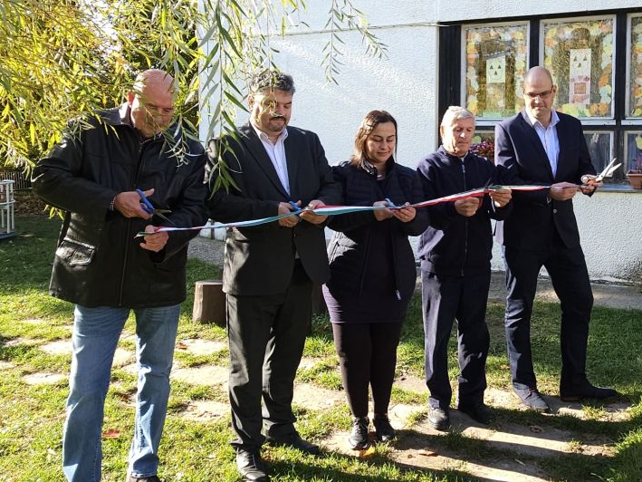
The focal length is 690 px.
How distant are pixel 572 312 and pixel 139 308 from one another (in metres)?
2.93

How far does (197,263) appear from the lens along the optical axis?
10.1 meters

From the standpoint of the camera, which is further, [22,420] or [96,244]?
[22,420]

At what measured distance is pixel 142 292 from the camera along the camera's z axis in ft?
11.1

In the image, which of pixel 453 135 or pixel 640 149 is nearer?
pixel 453 135

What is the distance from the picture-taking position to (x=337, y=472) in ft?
12.4

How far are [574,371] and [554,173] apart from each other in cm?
137

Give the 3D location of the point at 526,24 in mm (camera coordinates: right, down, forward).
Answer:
(2666, -2813, 8794)

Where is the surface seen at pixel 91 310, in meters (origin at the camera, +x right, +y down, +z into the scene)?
(-1.08, 0.33, 3.32)

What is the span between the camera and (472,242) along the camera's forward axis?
4.36 metres

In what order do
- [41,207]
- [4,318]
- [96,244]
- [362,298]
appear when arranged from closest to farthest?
[96,244] → [362,298] → [4,318] → [41,207]

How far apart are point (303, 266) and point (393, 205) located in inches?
24.9

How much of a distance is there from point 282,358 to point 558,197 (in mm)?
2080

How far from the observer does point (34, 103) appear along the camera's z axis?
8.53ft

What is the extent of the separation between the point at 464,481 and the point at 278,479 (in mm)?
992

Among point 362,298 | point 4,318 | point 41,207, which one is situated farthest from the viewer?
point 41,207

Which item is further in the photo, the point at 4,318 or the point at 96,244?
the point at 4,318

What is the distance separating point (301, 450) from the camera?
4039mm

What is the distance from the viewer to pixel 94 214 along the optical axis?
324 cm

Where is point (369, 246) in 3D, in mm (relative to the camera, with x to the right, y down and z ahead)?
(292, 35, 4090)

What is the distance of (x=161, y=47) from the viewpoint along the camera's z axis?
267 cm

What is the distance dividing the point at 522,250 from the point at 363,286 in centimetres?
128

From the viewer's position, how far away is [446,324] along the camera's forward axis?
440 centimetres
